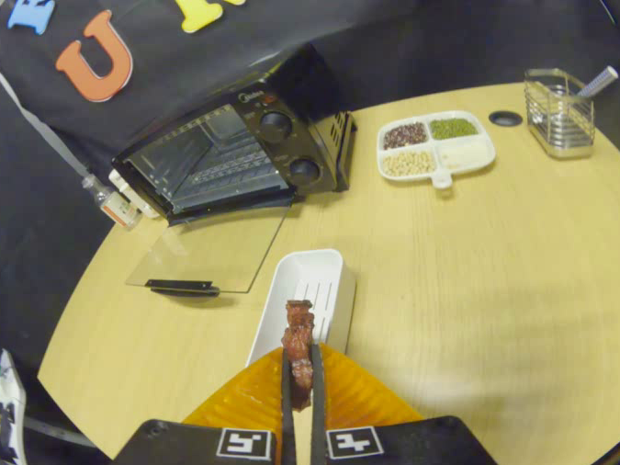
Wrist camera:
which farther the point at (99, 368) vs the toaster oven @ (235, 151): the toaster oven @ (235, 151)
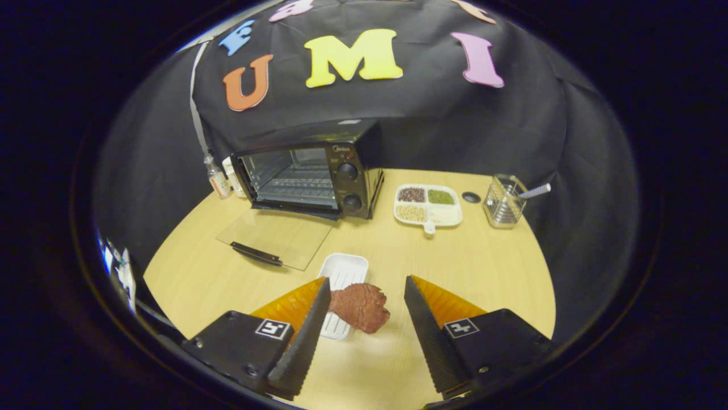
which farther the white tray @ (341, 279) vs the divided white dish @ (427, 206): the divided white dish
